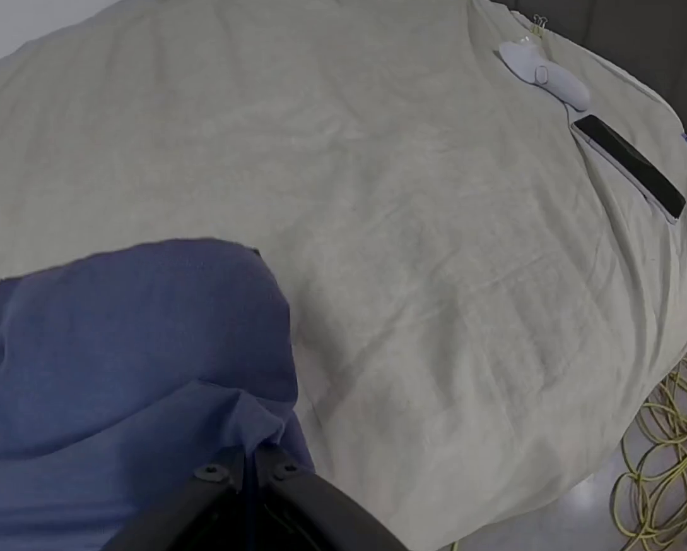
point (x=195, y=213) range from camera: 21.0 cm.
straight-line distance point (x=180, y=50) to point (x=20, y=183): 26.8 cm.
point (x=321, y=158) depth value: 24.8 cm.
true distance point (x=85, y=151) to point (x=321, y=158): 20.4 cm.
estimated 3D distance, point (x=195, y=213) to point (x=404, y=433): 17.3 cm.
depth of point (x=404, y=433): 15.0 cm.
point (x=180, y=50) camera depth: 36.7 cm.
